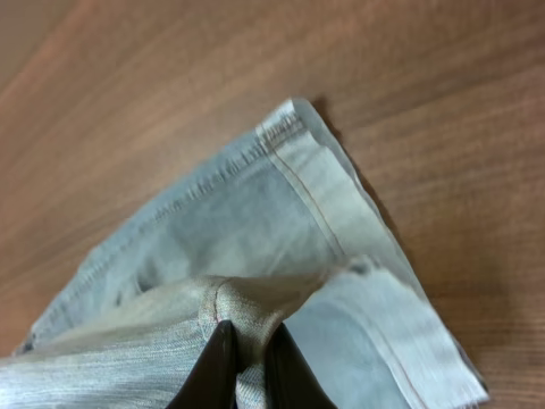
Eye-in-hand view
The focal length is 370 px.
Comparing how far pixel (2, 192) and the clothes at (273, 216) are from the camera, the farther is pixel (2, 192).
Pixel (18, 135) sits 45.8 cm from the camera.
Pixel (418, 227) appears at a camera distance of 20.3 cm.
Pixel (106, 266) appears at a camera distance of 35.5 cm.
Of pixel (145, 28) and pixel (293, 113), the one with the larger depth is pixel (145, 28).
